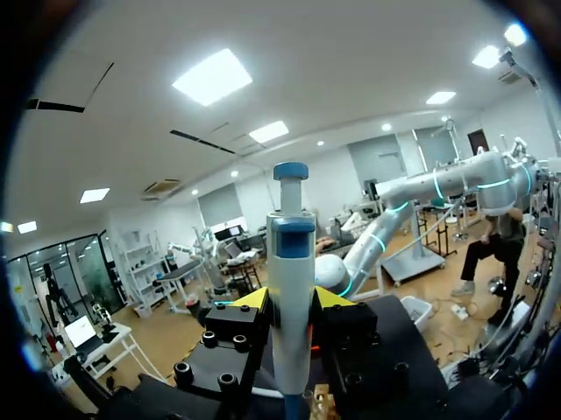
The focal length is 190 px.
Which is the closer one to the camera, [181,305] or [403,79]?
[403,79]

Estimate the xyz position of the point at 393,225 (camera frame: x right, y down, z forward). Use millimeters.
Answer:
(365, 22, 585)

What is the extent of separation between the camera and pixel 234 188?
5.732 metres

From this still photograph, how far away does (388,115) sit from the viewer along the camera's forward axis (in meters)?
3.194

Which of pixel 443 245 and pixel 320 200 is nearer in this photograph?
pixel 443 245

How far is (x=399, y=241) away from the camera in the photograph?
328.9 cm

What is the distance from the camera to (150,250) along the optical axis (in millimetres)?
3801

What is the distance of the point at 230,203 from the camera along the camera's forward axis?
5.794 meters

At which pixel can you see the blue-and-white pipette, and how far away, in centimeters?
[291,262], 8.4 centimeters

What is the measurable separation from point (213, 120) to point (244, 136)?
0.873m

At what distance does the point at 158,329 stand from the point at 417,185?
370.4cm

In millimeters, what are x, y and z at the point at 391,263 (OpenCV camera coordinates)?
(1453, 640, 2327)

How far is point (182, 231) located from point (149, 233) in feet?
4.279

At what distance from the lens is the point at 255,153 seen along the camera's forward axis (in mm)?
3805

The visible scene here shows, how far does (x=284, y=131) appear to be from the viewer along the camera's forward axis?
3128mm

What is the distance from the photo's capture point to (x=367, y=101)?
8.391 ft

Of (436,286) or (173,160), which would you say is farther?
(173,160)

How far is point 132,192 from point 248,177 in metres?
3.507
